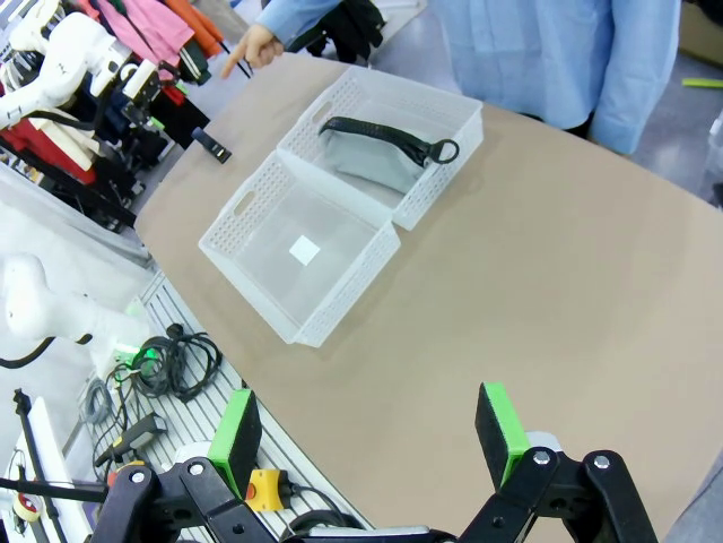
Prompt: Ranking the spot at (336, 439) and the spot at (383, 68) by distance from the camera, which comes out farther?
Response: spot at (383, 68)

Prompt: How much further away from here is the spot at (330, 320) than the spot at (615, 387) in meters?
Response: 0.158

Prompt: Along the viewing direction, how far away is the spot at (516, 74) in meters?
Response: 0.550

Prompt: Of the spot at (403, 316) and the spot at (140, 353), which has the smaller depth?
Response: spot at (403, 316)

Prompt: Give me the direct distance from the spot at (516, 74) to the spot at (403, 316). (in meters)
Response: 0.409

